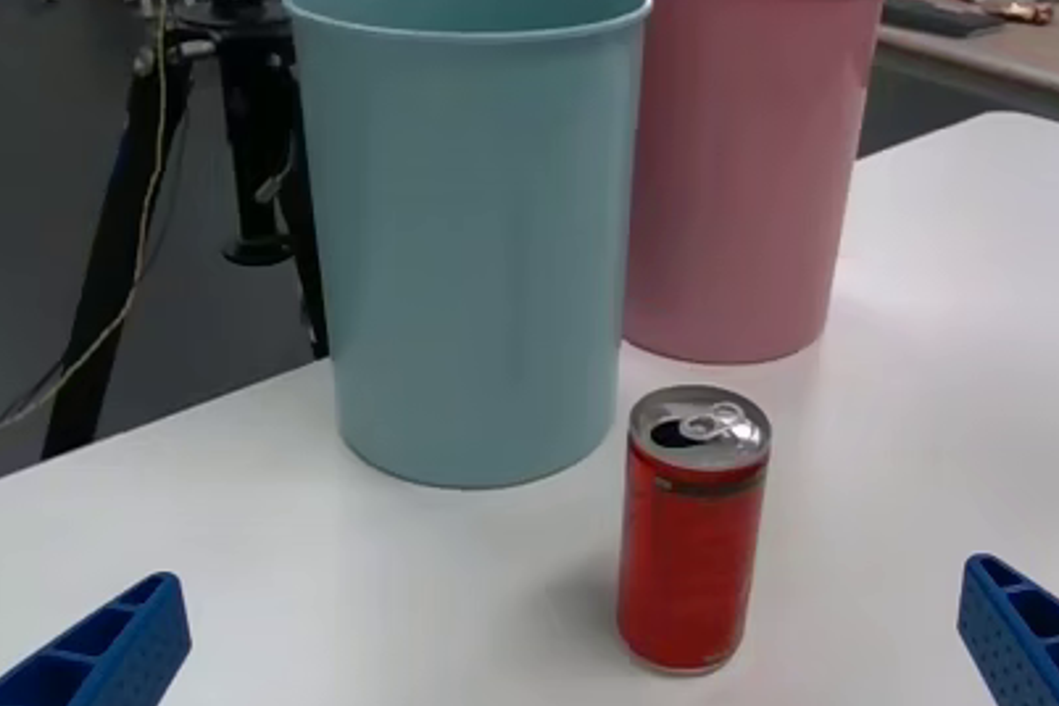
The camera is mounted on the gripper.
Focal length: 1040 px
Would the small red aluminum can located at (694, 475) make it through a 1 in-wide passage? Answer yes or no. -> No
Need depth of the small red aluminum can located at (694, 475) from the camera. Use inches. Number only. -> 14.0
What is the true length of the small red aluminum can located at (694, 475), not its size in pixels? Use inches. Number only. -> 4.4
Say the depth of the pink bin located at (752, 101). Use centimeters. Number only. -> 53.3
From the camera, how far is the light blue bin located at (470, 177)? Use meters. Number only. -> 0.423
